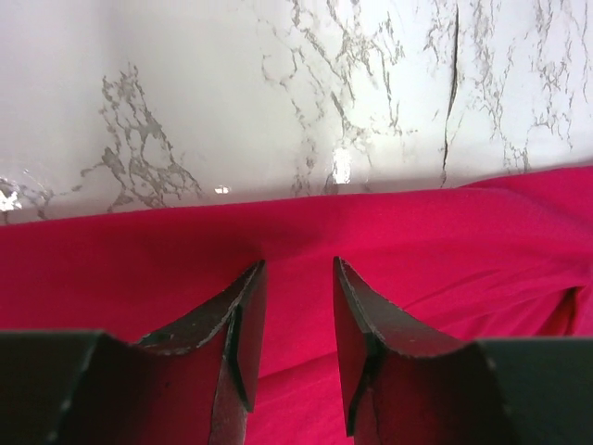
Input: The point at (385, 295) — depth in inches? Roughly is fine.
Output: 7 inches
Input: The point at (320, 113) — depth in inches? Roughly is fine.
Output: 6 inches
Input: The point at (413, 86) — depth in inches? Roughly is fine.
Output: 7 inches
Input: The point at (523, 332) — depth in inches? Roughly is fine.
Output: 10 inches
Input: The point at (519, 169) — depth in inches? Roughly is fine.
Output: 9 inches
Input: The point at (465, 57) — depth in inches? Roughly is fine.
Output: 7 inches
